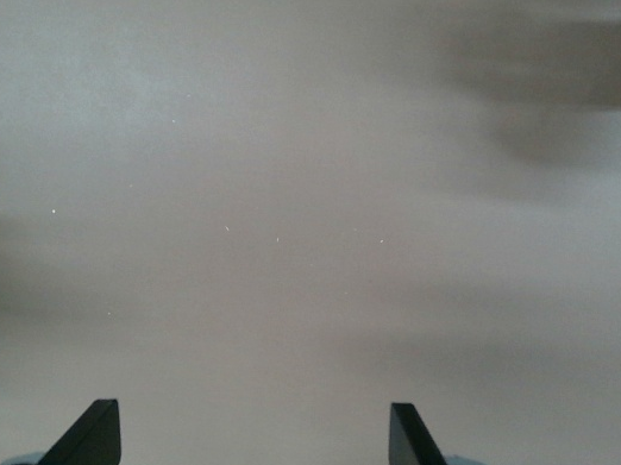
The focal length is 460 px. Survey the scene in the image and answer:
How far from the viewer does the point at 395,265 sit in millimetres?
581

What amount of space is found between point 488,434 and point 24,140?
0.707 metres

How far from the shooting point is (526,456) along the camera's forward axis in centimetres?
62.1

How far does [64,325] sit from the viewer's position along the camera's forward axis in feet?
1.920

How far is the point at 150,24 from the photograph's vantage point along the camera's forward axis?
1.753 feet

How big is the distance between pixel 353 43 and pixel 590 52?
273 mm

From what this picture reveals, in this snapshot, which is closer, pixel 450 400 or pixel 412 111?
pixel 412 111

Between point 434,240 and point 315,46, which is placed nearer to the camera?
point 315,46

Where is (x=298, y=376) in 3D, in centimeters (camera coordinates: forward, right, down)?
(60.0, -1.7, 19.0)

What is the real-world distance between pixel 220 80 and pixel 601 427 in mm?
664

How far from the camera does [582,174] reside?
568 mm

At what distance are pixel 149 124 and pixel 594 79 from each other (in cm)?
52.7

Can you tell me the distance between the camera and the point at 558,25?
543 mm

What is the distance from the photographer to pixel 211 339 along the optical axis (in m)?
0.591

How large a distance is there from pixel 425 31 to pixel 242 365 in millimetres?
467

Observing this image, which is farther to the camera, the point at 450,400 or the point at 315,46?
the point at 450,400

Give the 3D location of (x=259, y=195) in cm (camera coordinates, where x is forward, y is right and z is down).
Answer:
(56.6, -6.3, -4.5)

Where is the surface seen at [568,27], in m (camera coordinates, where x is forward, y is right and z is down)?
(0.543, 0.294, -0.234)

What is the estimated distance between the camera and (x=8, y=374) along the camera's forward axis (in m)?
0.593

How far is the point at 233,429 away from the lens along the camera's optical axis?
0.610 meters

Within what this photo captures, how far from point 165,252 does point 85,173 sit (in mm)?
139
